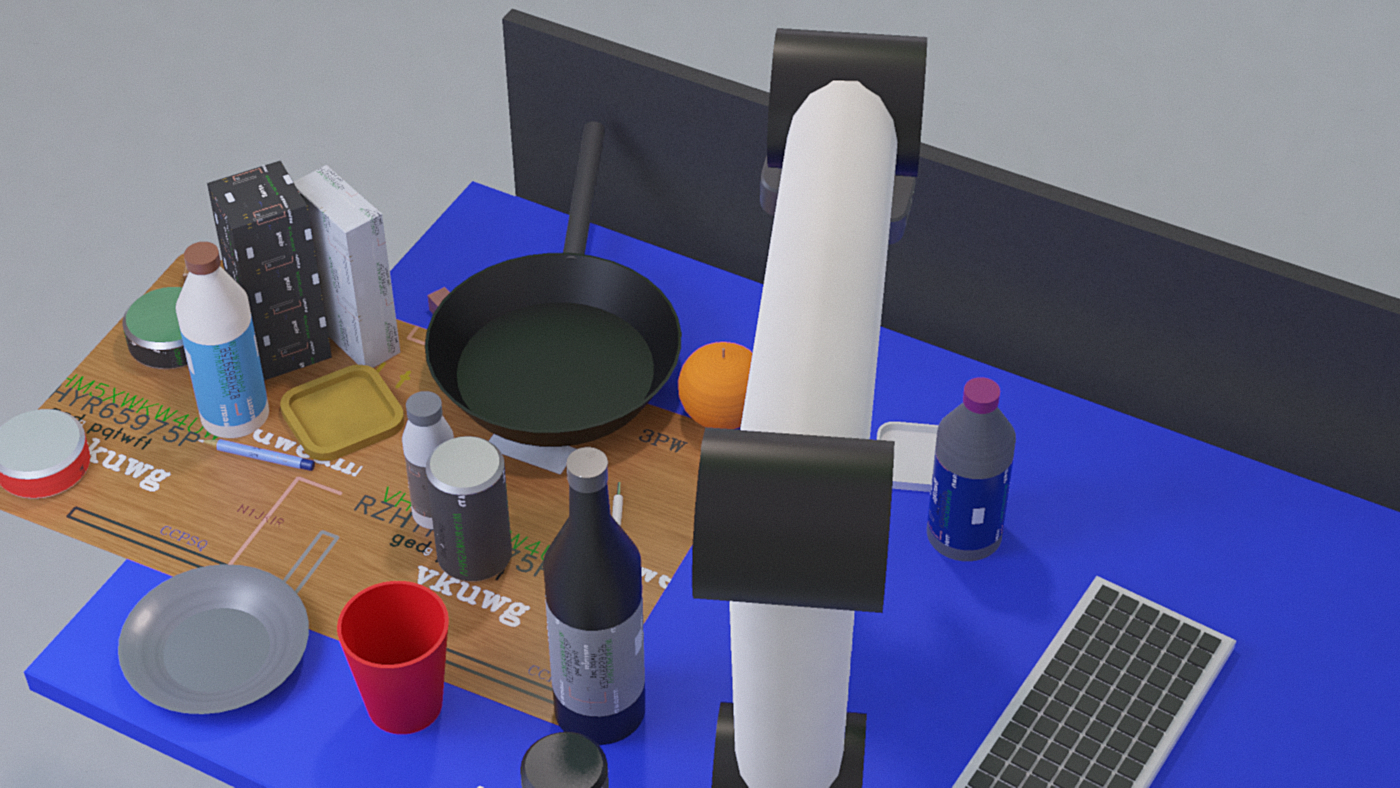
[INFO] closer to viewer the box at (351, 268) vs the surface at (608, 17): box at (351, 268)
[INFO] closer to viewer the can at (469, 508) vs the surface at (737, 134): can at (469, 508)
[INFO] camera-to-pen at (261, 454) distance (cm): 210
